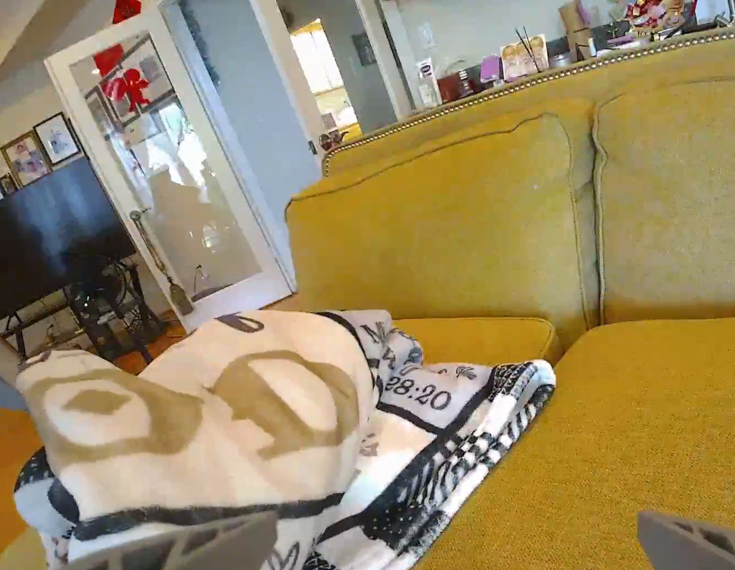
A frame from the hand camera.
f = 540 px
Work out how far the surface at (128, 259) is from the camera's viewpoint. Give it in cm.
430.3
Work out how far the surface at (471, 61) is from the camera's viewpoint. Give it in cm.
244.2
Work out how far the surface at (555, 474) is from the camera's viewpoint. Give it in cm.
39.3
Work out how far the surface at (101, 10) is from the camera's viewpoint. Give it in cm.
371.6
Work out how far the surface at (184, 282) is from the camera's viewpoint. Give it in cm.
413.4
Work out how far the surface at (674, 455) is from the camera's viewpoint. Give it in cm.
35.4
